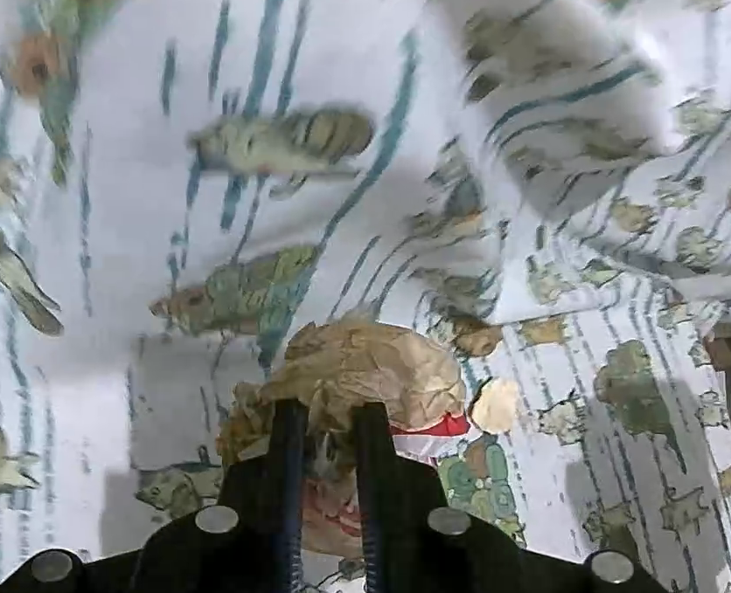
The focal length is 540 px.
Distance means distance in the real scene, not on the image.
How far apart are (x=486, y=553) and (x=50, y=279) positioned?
0.178m

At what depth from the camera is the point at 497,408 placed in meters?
0.321

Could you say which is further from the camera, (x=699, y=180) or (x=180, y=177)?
(x=699, y=180)

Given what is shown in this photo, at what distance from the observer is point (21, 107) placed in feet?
0.499

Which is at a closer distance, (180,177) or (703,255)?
(180,177)

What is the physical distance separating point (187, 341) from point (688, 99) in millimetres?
273

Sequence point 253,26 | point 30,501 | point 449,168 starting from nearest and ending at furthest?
point 253,26 < point 449,168 < point 30,501

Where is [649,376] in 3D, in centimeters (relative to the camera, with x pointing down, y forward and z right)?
(6.2, 36.9, 21.8)

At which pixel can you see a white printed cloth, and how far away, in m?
[152, 45], 0.112 m

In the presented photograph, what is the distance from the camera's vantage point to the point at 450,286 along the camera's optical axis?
0.290 metres

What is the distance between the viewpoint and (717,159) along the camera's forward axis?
1.040ft

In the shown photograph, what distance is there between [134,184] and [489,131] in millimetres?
165

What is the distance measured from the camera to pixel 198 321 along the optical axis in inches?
8.82

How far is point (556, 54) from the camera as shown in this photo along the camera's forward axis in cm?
17.6

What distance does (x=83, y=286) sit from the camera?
174mm

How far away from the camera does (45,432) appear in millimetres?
244

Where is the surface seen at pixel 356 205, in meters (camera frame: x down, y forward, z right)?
(-0.032, 0.191, -0.003)

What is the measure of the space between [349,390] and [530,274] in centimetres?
24.0
